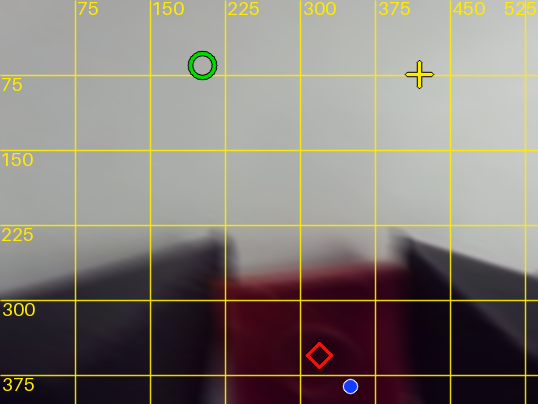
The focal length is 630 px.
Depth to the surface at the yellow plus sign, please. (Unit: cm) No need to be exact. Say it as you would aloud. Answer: Twelve centimetres
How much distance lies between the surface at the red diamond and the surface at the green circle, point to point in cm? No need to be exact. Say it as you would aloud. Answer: Six centimetres
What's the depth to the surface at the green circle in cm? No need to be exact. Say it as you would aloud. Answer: Thirteen centimetres
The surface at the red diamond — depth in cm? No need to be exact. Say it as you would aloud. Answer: Eleven centimetres
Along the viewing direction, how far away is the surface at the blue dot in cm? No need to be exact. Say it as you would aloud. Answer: Ten centimetres
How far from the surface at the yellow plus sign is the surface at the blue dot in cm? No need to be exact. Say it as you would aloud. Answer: Six centimetres
